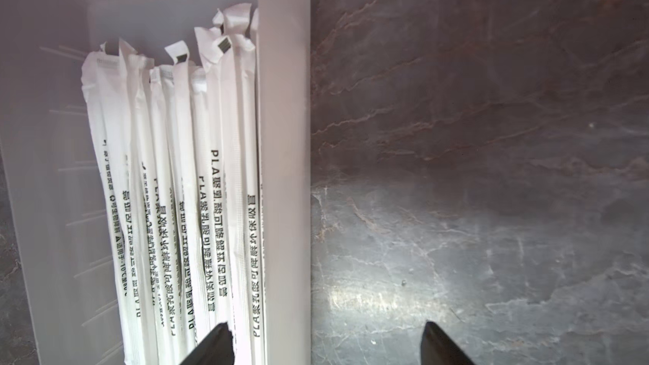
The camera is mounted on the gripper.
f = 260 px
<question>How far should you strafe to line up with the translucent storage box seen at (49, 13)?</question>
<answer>0.180 metres to the left</answer>
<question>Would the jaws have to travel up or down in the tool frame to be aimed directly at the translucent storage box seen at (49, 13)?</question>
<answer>up</answer>
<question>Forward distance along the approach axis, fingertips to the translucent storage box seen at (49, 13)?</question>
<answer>0.133 metres</answer>
